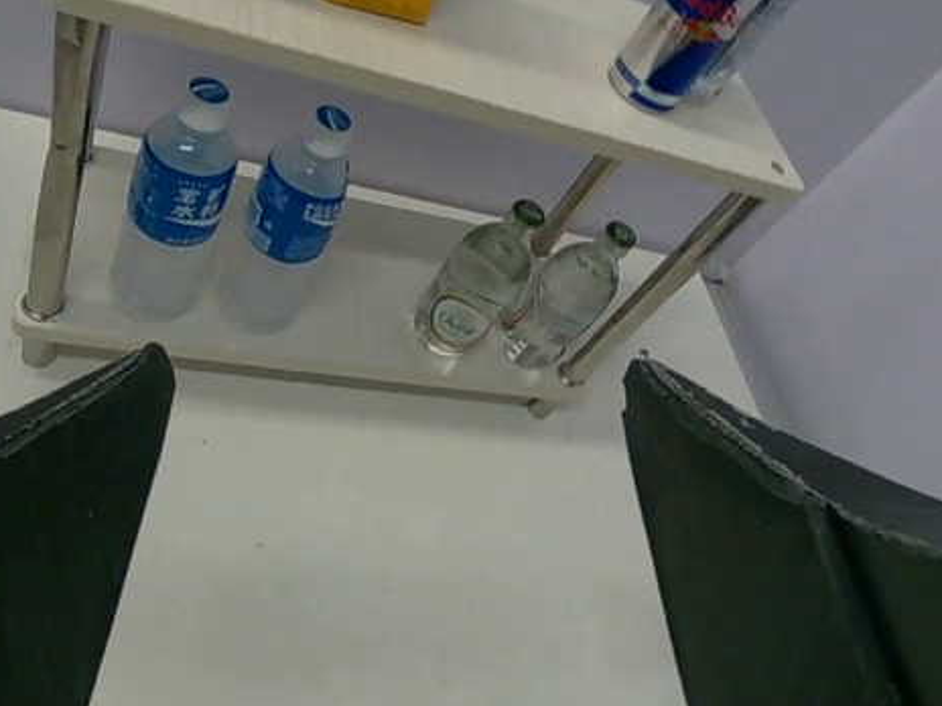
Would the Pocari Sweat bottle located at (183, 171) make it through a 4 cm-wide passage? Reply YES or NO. NO
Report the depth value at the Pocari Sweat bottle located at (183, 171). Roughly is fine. 50 cm, roughly.
